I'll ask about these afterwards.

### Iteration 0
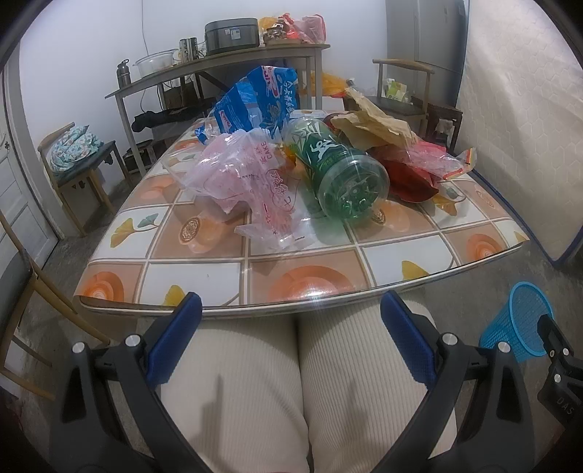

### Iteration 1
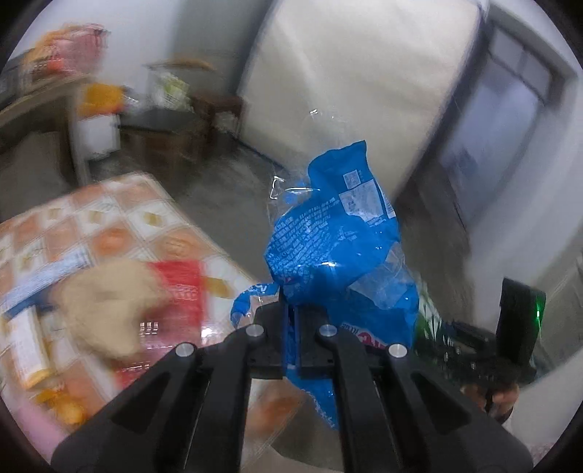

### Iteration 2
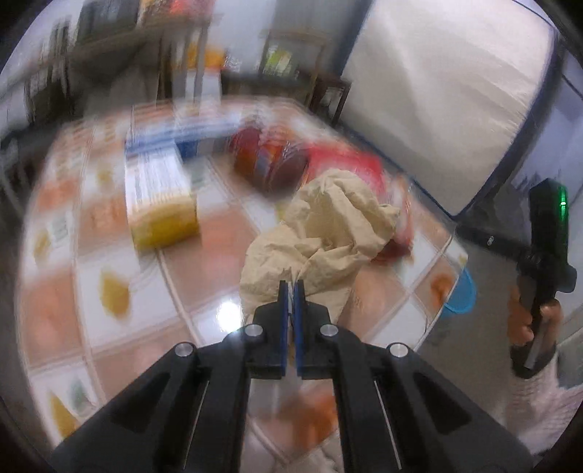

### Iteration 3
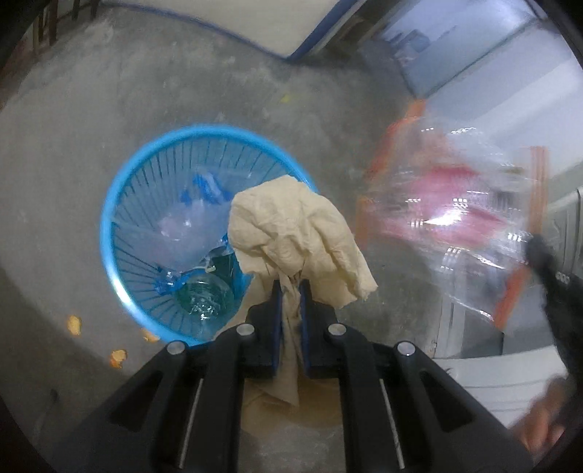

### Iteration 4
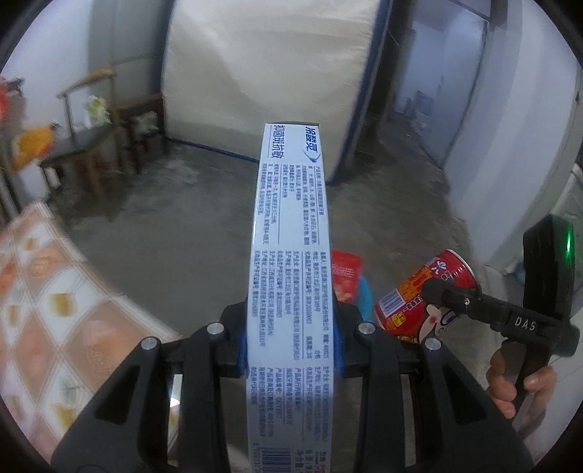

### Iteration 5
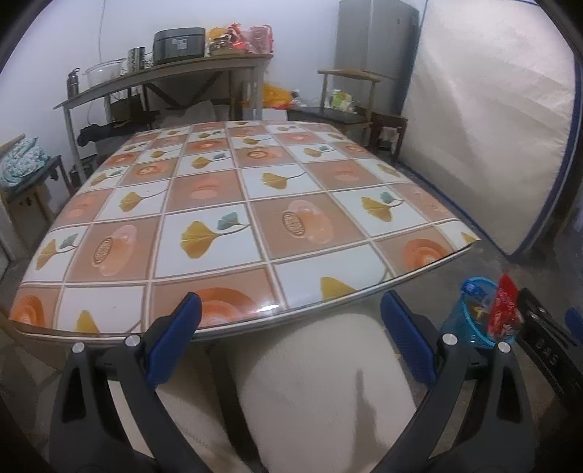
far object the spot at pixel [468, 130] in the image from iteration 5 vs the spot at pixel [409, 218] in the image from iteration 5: spot at pixel [468, 130] in the image from iteration 5
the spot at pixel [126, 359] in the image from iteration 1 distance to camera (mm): 145
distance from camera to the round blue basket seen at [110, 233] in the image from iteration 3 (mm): 153
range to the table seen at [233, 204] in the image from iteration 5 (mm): 240
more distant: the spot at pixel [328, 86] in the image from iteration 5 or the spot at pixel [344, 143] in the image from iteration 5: spot at pixel [328, 86] in the image from iteration 5
